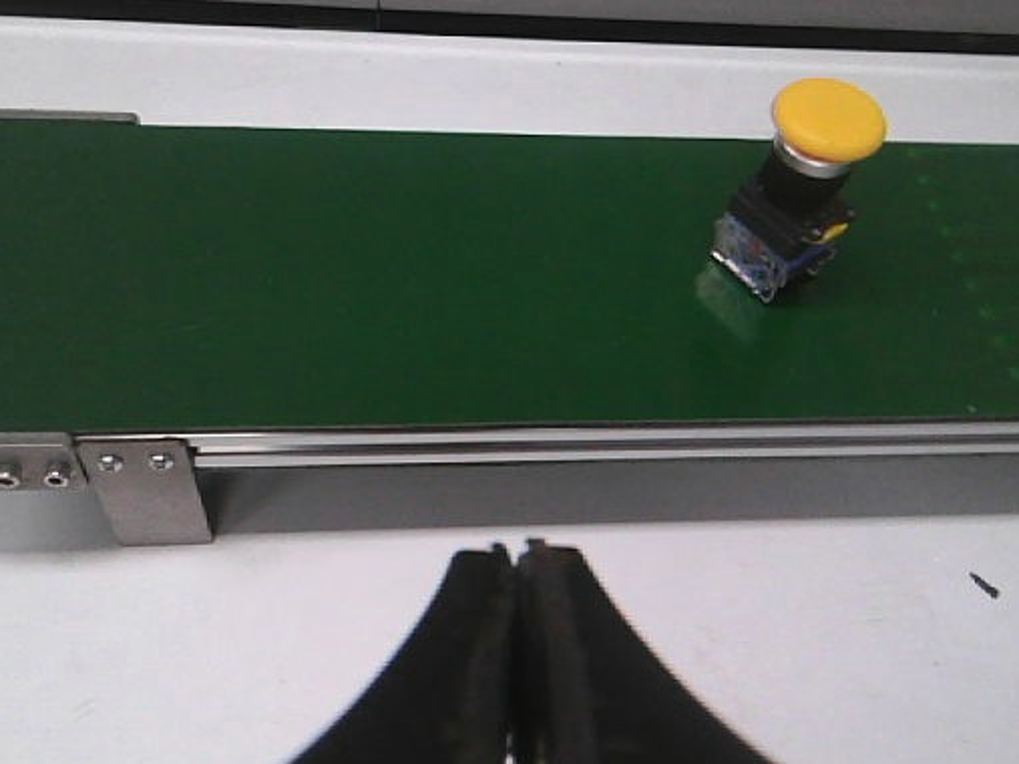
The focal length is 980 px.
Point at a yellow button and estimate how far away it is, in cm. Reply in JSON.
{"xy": [827, 119], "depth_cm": 32.0}
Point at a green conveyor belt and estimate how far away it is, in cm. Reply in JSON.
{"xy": [91, 276], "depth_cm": 34.9}
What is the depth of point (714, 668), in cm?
36.2
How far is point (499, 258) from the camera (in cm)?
37.4
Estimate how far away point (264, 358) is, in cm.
33.6
